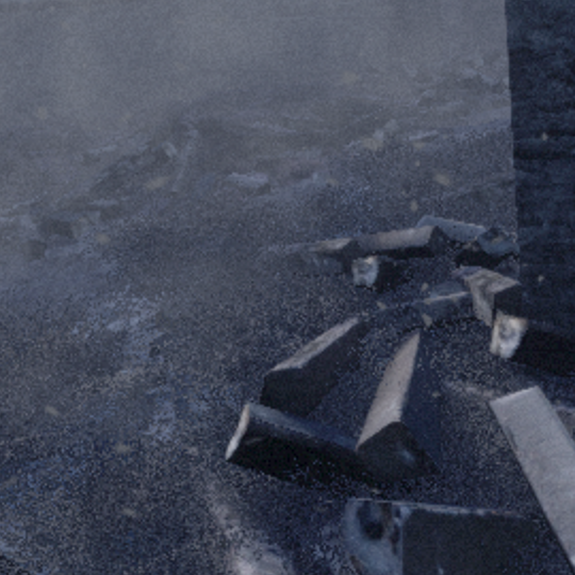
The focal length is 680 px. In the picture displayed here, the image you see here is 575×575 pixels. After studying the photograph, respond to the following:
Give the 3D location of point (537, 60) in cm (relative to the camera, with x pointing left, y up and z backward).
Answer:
(-121, 110, -313)

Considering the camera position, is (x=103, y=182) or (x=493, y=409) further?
(x=103, y=182)

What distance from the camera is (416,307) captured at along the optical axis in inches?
176

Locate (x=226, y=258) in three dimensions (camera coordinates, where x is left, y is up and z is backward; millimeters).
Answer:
(495, 276, -5693)

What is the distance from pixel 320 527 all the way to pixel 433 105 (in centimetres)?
1053

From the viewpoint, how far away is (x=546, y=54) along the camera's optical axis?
3100 millimetres

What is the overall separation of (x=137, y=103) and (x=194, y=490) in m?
13.0

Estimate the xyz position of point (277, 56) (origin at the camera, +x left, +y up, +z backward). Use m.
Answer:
(0.22, 5.77, -16.16)

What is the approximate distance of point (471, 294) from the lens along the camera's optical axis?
433 centimetres

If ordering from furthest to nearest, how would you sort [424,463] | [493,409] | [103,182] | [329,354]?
1. [103,182]
2. [329,354]
3. [493,409]
4. [424,463]

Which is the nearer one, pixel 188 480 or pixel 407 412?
pixel 407 412

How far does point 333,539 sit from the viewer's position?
2.82 metres

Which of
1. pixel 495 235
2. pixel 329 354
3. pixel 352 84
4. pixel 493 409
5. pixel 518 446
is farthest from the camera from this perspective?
pixel 352 84

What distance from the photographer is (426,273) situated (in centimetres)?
513

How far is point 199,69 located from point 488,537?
1471cm

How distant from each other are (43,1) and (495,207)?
38.0 ft

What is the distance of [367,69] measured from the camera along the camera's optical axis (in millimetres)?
15648

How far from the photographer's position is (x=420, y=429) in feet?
9.29

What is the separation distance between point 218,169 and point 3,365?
17.9 feet

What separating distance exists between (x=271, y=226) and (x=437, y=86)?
8110mm

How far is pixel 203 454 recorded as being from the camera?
3.41 meters

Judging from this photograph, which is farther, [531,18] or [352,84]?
[352,84]

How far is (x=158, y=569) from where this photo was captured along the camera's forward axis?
273 centimetres
